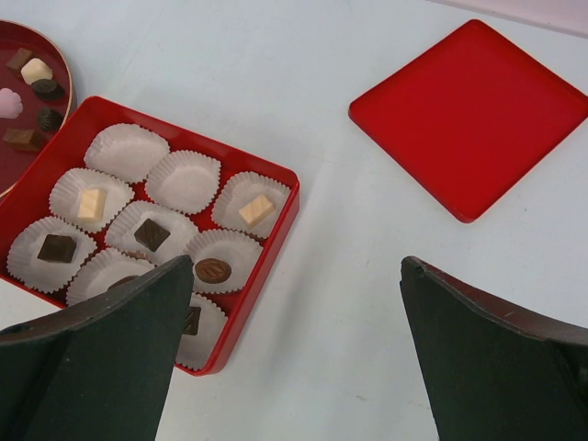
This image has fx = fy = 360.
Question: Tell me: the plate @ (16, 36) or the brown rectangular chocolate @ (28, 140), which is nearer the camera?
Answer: The brown rectangular chocolate.

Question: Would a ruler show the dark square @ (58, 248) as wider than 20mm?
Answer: Yes.

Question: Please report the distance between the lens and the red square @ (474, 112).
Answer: 43.7cm.

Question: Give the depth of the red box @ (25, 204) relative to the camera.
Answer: 35.0cm.

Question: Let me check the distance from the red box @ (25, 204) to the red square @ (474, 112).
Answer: 50.7cm.

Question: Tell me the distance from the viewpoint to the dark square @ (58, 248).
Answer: 35.7cm.

